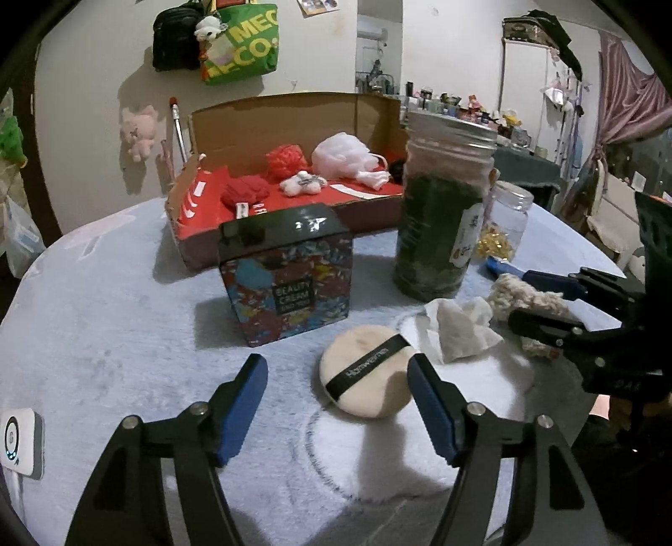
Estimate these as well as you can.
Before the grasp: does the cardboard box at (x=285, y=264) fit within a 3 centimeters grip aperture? No
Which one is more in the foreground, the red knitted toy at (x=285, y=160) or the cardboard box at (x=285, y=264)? Looks like the cardboard box.
